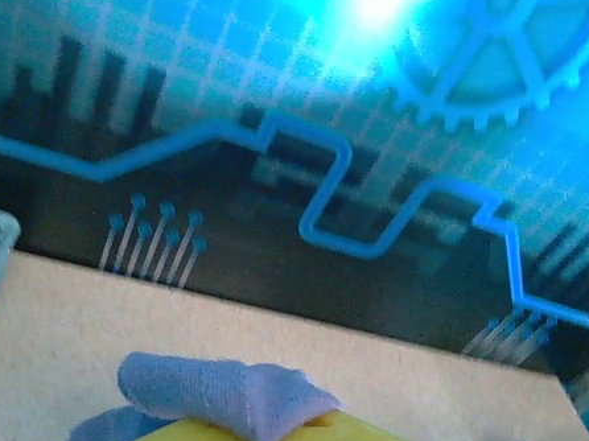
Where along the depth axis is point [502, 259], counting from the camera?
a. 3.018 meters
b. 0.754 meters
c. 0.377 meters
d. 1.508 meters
b
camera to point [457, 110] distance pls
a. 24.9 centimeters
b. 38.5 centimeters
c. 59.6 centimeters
c
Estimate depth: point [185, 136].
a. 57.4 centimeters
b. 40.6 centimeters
a
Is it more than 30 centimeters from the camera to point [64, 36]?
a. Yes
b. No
a
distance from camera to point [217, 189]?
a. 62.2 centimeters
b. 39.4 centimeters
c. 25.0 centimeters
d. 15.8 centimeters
a
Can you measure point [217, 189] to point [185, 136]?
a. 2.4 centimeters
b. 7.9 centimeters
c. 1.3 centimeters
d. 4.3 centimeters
b
